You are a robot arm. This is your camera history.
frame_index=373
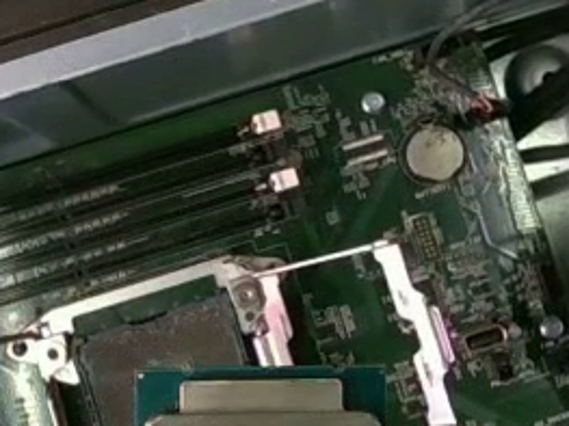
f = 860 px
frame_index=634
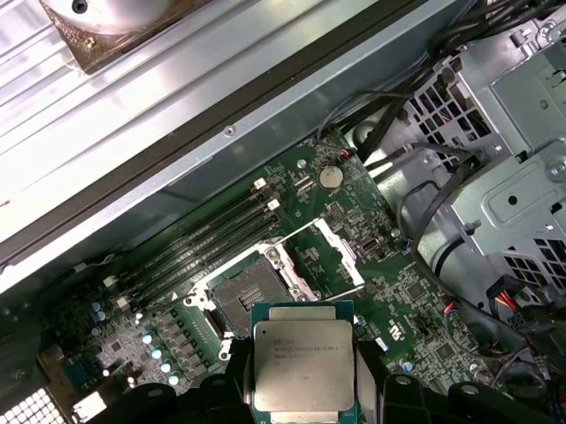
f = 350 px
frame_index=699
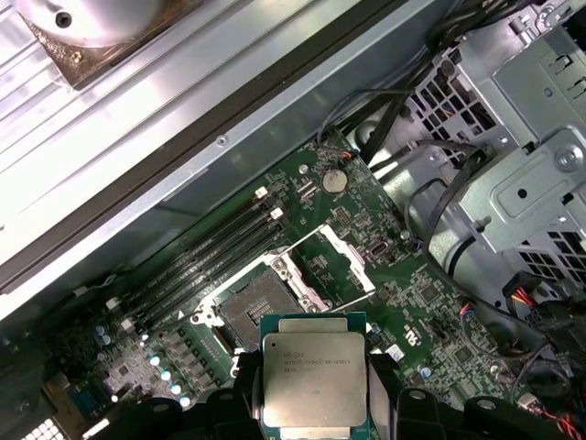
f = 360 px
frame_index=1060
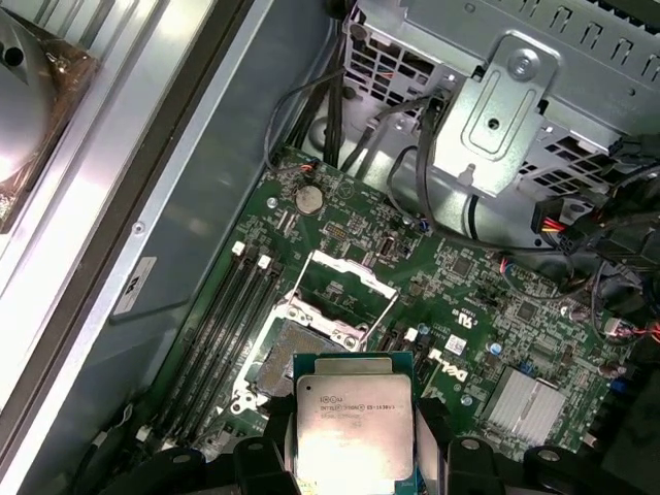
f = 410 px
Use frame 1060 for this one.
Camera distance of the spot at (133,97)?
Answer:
321 millimetres
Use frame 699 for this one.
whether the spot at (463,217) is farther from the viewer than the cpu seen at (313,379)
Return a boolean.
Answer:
True
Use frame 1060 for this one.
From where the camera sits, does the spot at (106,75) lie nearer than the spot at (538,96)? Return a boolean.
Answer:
False
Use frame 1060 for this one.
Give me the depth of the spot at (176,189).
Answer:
161 millimetres
